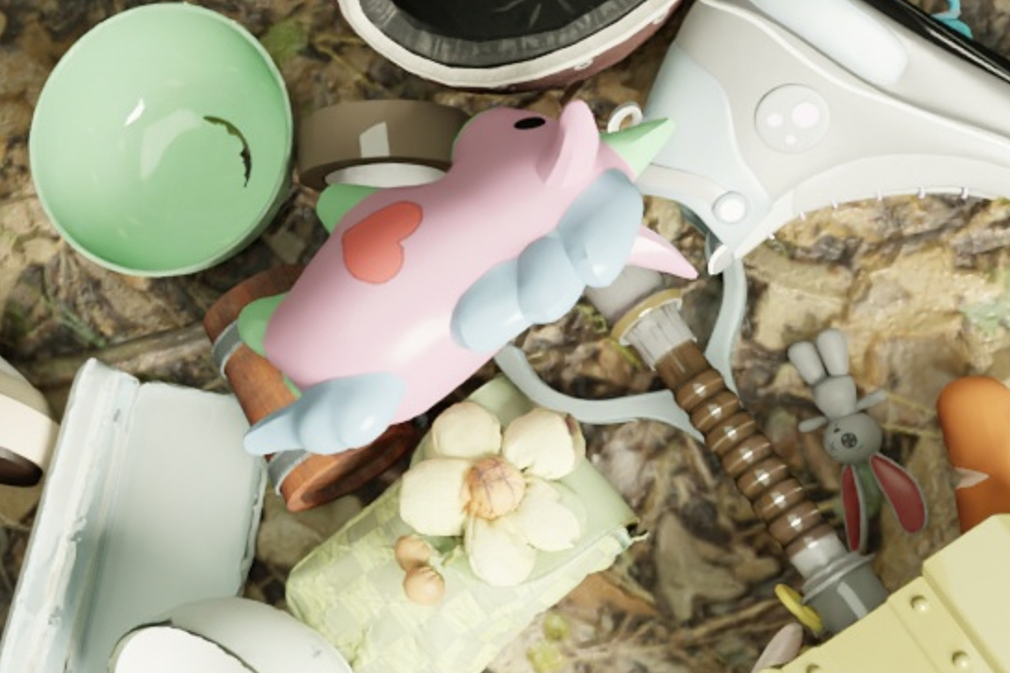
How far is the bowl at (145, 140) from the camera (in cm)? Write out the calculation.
Edges: (157, 3), (157, 279)
Physical span: about 15.3 cm
Span in pixels = 279 - 3 = 276 px
Focal length: about 1700 px
Depth = focal length * physical span / span in pixels = 1700 * 15.3 / 276 = 94.2 cm
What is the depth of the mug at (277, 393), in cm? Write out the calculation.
Edges: (226, 292), (366, 486)
Physical span: about 12.8 cm
Span in pixels = sqrt((366 - 226)^2 + (486 - 292)^2) = 239 px
Depth = focal length * physical span / span in pixels = 1700 * 12.8 / 239 = 91.0 cm
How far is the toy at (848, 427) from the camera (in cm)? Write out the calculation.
Edges: (825, 328), (911, 533)
Physical span: about 11.1 cm
Span in pixels = sqrt((911 - 825)^2 + (533 - 328)^2) = 222 px
Depth = focal length * physical span / span in pixels = 1700 * 11.1 / 222 = 85.0 cm
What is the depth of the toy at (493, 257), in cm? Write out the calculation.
Edges: (245, 338), (673, 121)
Physical span: about 22.6 cm
Span in pixels = sqrt((673 - 245)^2 + (338 - 121)^2) = 480 px
Depth = focal length * physical span / span in pixels = 1700 * 22.6 / 480 = 80.0 cm
